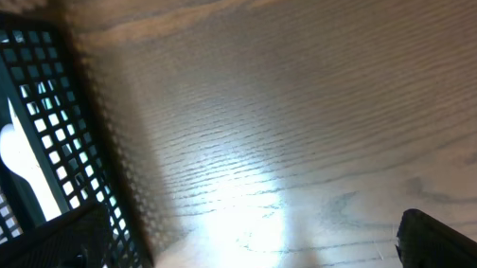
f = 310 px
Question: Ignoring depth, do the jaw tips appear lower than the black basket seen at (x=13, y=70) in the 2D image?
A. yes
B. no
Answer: A

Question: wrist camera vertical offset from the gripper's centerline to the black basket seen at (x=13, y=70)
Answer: up by 1.8 centimeters

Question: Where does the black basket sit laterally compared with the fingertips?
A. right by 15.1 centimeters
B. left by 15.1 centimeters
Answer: B

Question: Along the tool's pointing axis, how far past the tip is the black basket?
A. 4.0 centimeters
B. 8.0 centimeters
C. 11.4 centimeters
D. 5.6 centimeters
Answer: C

